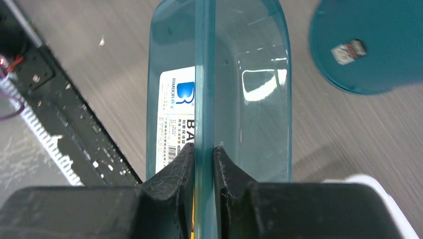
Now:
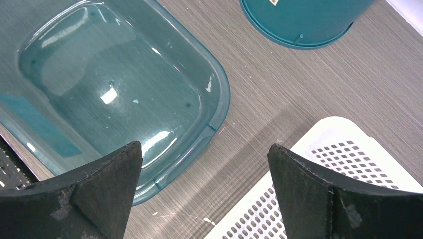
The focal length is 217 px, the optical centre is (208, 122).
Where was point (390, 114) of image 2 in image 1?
[419, 162]
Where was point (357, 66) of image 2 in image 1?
[403, 115]
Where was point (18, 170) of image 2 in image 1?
[121, 160]
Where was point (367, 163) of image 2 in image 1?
hidden
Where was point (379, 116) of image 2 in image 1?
[408, 162]
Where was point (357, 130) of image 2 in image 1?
[380, 188]
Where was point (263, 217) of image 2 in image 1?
hidden
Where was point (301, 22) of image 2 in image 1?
[360, 81]
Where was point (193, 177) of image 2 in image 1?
hidden
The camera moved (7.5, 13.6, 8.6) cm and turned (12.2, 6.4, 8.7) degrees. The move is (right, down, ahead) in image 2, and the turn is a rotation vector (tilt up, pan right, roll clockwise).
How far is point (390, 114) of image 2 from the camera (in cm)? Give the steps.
Match in image 1: (419, 162)
Lens distortion: small
Without the rotation = (419, 162) rotated by (-12.2, -6.4, -8.7) degrees = (391, 176)
Parallax in y = 176 - 114 = 62 px
Pixels from centre = 176 - 122 = 54 px
Depth = (focal length · move down - pixels from centre · move ahead) / parallax = (217 · 13.6 - 54 · 8.6) / 62 = (2951.2 - 464.4) / 62 = 2486.8 / 62 = 40.1 cm
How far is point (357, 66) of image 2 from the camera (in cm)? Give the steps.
Match in image 1: (403, 115)
Lens distortion: small
Without the rotation = (403, 115) rotated by (-12.2, -6.4, -8.7) degrees = (364, 135)
Parallax in y = 135 - 66 = 69 px
Pixels from centre = 135 - 122 = 13 px
Depth = (focal length · move down - pixels from centre · move ahead) / parallax = (217 · 13.6 - 13 · 8.6) / 69 = (2951.2 - 111.8) / 69 = 2839.4 / 69 = 41.2 cm
